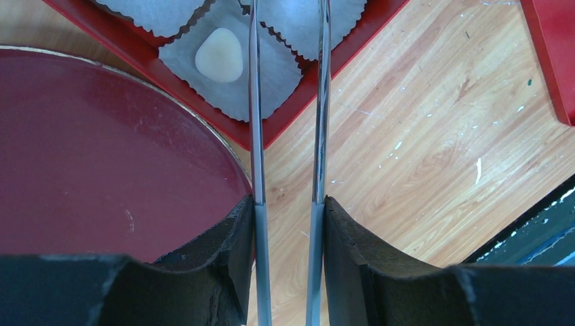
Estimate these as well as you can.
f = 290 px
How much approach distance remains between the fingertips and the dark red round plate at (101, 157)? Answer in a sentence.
To be level with the dark red round plate at (101, 157), the gripper must still advance 7.1 cm.
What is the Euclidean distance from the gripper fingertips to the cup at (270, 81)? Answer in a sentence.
The cup at (270, 81) is located 10.0 cm from the end effector's fingertips.
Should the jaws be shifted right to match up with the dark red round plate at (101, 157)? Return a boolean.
false
